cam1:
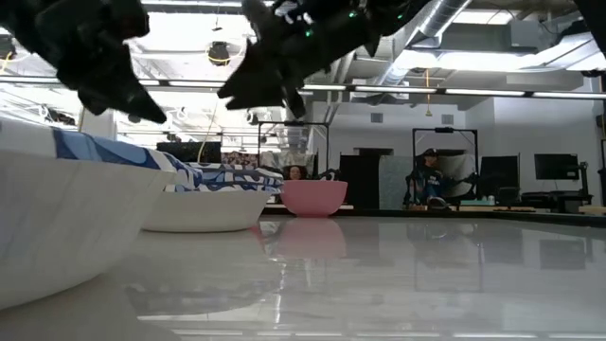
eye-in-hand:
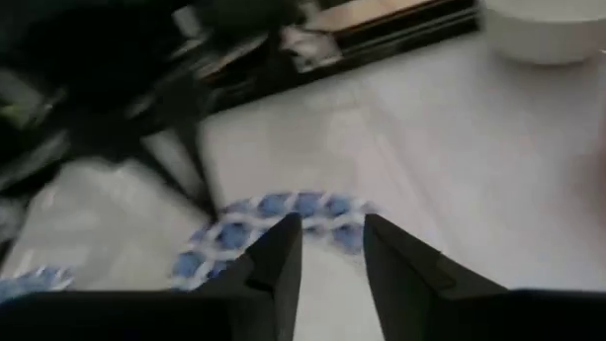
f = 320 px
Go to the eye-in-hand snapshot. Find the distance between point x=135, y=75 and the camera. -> That's 0.180 m.
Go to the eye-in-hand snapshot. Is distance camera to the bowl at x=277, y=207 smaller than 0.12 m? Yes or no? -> no
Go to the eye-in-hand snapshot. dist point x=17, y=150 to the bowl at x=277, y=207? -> The distance is about 0.163 m.
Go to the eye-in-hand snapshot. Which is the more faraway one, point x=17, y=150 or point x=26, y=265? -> I think point x=26, y=265.
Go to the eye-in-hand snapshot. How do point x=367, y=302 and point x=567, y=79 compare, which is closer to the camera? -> point x=367, y=302
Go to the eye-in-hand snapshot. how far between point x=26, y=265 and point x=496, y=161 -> Somewhere around 0.481 m.
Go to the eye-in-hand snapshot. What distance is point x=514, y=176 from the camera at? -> About 0.268 m.
